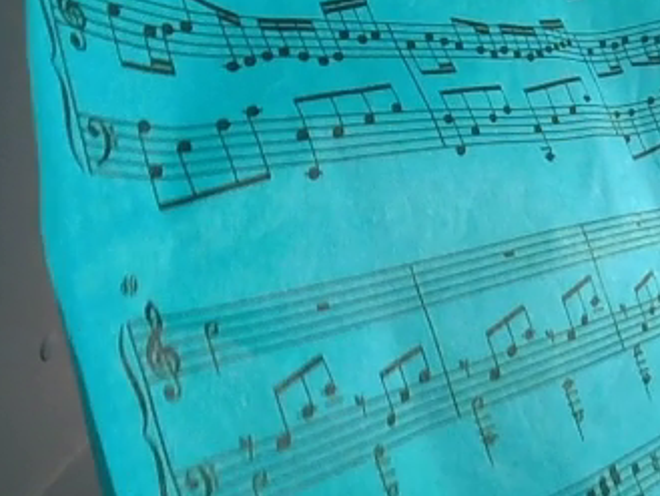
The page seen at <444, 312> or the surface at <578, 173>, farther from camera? The surface at <578, 173>.
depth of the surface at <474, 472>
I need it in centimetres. 10.6 cm.
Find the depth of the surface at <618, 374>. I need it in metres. 0.124 m.
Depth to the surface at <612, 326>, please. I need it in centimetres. 12.6 cm.
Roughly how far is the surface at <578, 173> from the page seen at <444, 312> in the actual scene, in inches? 1.6 in.
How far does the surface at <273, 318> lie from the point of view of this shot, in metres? 0.101 m.
